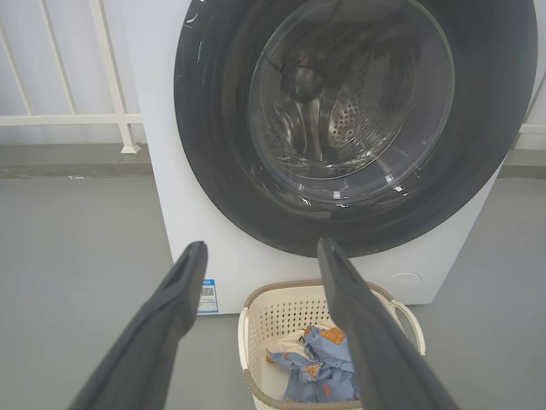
1. Which one is closer up, the surface at x=80, y=58 or the surface at x=506, y=73?
surface at x=506, y=73
2. How far off is the door at pixel x=492, y=114 from the surface at x=506, y=73 (metres)? Digits only.
0.053
3. From where the camera is, is the door at pixel x=492, y=114 the more distant one compared to the surface at x=131, y=147?
no
4. Figure out whether the surface at x=343, y=199 or the surface at x=1, y=108 is nearer the camera.
surface at x=343, y=199
